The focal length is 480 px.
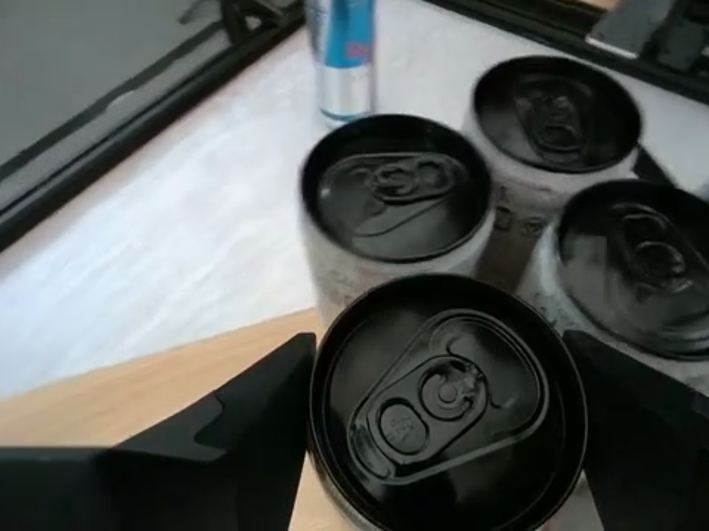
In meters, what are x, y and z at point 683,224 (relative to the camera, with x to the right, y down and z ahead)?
(0.087, -0.011, 0.121)

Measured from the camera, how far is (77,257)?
14.44 inches

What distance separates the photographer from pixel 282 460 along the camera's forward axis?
8.4 centimetres

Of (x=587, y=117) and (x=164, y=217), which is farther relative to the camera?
(x=164, y=217)

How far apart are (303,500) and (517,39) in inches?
19.56

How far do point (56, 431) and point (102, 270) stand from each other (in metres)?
0.142

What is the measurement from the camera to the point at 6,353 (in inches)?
12.80

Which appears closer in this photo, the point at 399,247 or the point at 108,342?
the point at 399,247

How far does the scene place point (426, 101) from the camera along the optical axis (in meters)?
0.455

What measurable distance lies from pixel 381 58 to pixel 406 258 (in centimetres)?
43.3

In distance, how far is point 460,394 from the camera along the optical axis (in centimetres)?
9.0

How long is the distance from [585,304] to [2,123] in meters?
2.115

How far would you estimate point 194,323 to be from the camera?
33.2 centimetres

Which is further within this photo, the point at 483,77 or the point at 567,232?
the point at 483,77

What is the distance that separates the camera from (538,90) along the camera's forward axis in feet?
0.498

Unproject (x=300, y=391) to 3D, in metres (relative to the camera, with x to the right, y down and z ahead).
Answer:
(-0.010, 0.024, 0.092)

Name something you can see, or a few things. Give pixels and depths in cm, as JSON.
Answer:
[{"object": "black-topped can", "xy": [442, 397], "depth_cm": 8.9}]

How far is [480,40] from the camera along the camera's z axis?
50.7 centimetres
